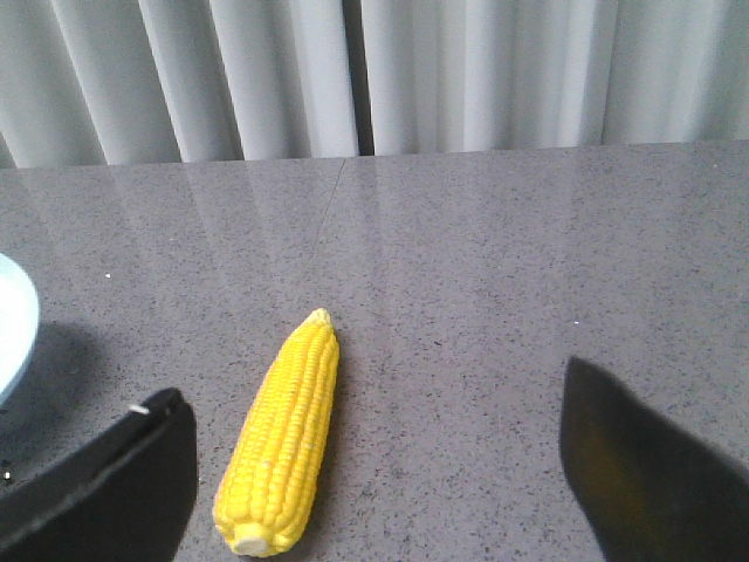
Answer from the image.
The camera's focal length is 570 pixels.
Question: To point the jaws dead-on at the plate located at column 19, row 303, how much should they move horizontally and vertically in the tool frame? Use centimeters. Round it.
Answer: 24 cm to the left / 9 cm down

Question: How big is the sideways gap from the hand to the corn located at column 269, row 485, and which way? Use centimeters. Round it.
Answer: 5 cm to the left

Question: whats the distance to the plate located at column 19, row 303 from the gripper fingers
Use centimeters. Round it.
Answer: About 36 cm

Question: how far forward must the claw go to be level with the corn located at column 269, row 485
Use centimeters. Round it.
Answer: About 13 cm

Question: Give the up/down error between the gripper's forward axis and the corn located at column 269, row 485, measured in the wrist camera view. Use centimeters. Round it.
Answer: 13 cm down

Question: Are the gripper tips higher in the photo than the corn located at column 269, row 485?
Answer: Yes

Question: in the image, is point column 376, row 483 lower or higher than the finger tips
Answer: Lower

